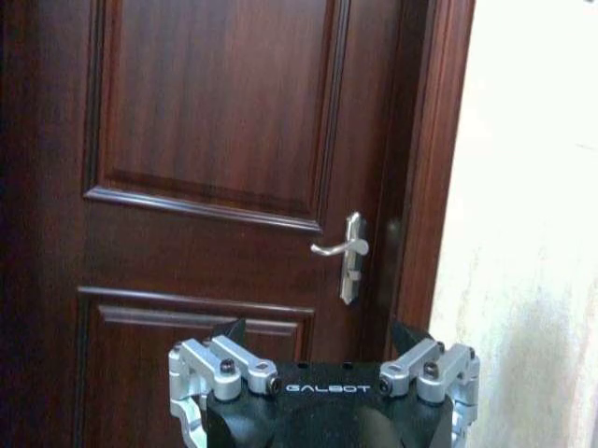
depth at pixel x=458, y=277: 0.588 meters
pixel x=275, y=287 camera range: 0.613 meters
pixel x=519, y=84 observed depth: 0.575 meters
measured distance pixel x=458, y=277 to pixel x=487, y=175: 0.157 meters
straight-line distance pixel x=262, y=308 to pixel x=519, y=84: 0.600 meters
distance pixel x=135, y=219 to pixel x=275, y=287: 0.277 meters
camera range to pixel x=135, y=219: 0.547 meters
